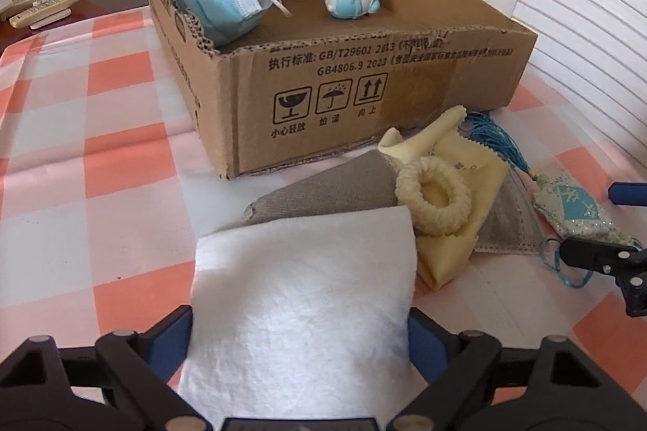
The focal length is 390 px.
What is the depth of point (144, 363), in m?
0.082
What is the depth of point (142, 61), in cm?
28.8
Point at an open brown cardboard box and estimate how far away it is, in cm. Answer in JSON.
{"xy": [382, 80], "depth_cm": 20.0}
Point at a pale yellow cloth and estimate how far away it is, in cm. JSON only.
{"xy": [455, 231], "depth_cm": 17.7}
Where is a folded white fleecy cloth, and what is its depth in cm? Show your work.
Position in the image: (304, 309)
Opposite edges: (192, 330), (408, 317)
Size in pixels = sqrt((408 - 192)^2 + (330 - 317)^2) = 216 px
Actual size ≈ 7.7 cm
Distance = focal length * actual size / size in pixels = 390 * 7.7 / 216 = 13.9 cm
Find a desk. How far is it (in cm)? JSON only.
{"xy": [44, 163], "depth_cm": 20.3}
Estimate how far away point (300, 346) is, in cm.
13.0
